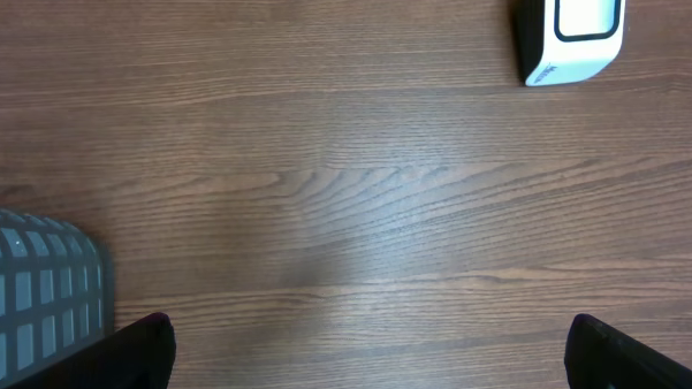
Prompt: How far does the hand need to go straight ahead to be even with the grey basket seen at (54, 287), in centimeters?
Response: 15.2 cm

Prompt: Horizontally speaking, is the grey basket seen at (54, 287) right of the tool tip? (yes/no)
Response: no

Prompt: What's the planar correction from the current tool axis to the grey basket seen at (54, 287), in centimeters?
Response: left: 23.5 cm and down: 10.9 cm

